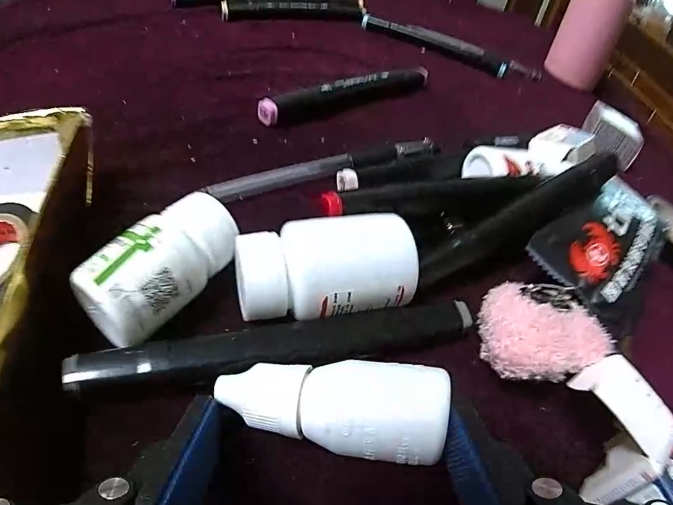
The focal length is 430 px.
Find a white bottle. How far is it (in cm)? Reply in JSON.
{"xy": [373, 411], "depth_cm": 10.8}
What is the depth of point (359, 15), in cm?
35.9
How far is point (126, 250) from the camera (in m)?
0.126
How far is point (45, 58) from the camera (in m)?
0.260
